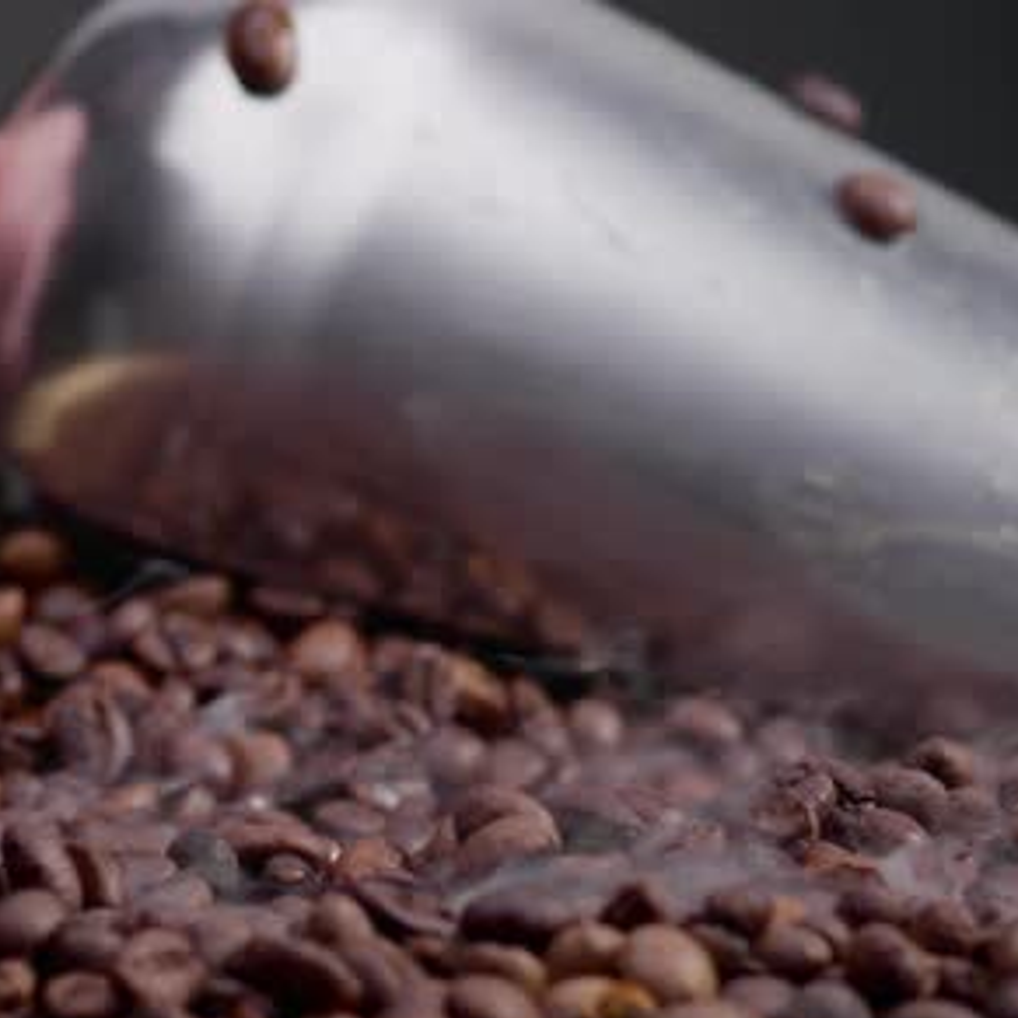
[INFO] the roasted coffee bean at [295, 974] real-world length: 1 cm
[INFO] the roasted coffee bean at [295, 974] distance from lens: 32 cm
